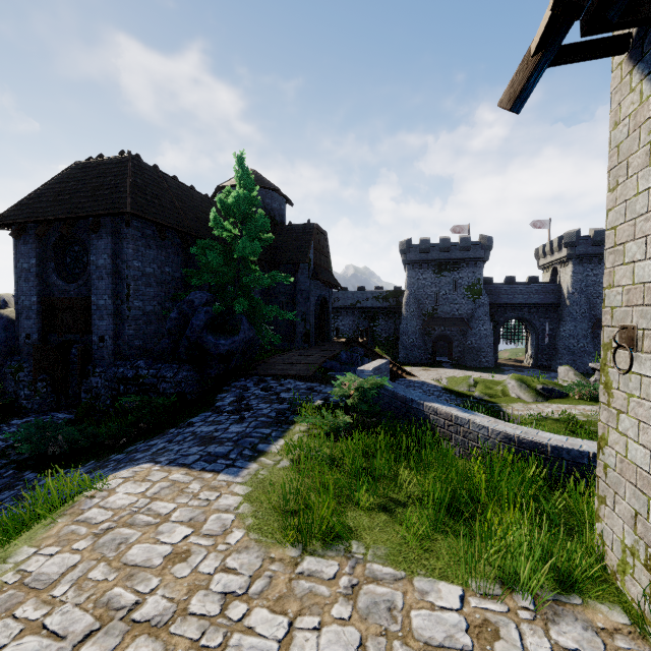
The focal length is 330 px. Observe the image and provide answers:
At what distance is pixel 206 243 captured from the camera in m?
13.1

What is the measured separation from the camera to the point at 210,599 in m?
2.76

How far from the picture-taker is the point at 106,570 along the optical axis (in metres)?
3.06

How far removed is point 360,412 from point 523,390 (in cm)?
1356

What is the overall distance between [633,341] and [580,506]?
2.27 meters

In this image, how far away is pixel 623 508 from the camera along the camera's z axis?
9.32 ft

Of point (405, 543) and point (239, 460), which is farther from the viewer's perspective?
point (239, 460)

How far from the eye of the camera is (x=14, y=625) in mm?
2533

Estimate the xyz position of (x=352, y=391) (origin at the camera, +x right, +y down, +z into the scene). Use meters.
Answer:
(0.59, 1.43, 7.09)

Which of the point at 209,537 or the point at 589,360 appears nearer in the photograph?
the point at 209,537

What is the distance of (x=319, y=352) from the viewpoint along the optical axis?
19.8m

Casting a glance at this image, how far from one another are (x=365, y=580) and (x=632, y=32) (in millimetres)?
5376

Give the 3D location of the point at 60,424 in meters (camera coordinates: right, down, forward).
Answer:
(-7.56, 2.83, 9.28)

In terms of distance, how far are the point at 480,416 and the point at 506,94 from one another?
4.73 m

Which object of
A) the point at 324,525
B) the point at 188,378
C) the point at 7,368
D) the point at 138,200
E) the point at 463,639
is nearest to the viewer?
the point at 463,639

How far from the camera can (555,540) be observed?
3213 millimetres

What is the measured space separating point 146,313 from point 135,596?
1172 cm

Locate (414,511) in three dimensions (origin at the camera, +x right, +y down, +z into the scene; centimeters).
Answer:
(110, 229, 401)

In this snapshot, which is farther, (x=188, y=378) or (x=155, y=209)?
(x=155, y=209)

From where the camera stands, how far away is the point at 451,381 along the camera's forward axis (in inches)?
800

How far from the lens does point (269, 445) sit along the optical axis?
238 inches

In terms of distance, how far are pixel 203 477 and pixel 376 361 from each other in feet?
27.5

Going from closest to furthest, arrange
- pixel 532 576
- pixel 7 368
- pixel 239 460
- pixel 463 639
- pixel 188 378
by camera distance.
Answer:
pixel 463 639, pixel 532 576, pixel 239 460, pixel 188 378, pixel 7 368
